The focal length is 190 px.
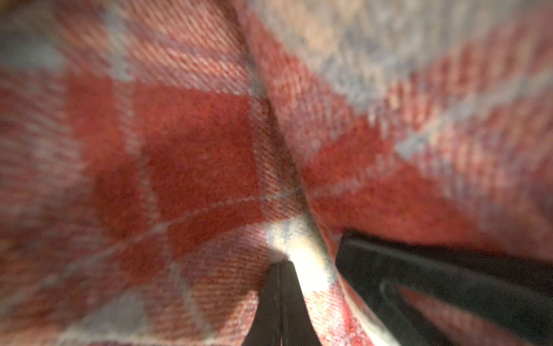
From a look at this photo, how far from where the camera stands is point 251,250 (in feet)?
0.26

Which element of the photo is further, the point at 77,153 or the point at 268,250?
the point at 268,250

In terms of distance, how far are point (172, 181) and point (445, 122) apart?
7.3cm

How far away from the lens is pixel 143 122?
52 mm

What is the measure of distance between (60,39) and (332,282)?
0.436ft

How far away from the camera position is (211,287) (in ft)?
0.23

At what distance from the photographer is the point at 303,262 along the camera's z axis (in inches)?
3.74

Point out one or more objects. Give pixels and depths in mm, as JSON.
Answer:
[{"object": "plaid cloth", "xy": [195, 150], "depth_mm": 63}]

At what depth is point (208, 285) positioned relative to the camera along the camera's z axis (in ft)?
0.23

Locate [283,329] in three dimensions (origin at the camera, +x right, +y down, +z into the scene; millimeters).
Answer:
(1, 48, 60)

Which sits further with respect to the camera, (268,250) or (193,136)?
(268,250)

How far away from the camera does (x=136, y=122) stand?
51 millimetres

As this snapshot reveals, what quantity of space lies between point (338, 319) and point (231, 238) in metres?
0.08

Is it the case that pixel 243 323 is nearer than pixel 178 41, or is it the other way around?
pixel 178 41

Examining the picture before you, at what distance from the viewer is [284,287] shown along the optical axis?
0.244ft

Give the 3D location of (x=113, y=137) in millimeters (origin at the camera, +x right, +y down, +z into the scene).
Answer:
(-43, -7, 50)

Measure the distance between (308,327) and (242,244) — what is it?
34 mm

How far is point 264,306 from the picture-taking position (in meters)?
0.07
